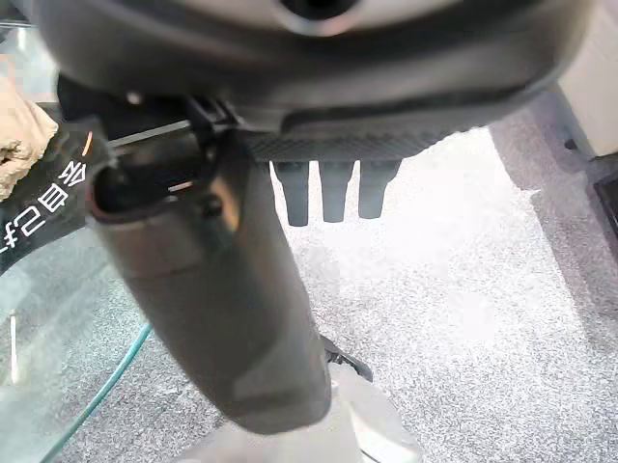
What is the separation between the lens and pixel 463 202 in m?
0.674

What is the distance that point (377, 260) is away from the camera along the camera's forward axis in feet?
2.088

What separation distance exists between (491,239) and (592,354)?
267 millimetres

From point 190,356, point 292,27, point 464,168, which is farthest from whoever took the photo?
point 464,168

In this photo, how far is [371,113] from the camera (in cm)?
5.4

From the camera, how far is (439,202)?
2.221ft

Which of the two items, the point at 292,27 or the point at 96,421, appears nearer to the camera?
the point at 292,27

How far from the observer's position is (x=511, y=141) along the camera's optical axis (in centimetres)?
73.9

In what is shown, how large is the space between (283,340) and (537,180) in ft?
2.730

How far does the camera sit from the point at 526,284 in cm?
58.5

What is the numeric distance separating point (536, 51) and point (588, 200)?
0.851 meters

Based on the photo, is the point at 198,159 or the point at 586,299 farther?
the point at 586,299

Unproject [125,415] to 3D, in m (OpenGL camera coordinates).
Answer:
(-0.363, -0.348, -0.569)

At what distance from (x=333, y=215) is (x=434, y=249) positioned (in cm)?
57.0

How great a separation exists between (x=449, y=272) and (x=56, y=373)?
828mm

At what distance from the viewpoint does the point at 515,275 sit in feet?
1.950

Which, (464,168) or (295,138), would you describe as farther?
(464,168)

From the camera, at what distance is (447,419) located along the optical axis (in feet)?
1.616

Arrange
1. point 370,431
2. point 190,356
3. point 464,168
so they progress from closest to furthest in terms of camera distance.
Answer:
point 190,356 < point 370,431 < point 464,168

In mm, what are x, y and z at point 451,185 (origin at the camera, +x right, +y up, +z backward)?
(341, 129, -695)

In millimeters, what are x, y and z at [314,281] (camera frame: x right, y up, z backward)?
(12, -89, -624)

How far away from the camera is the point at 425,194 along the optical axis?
0.688 metres

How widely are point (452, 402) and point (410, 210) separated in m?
0.393
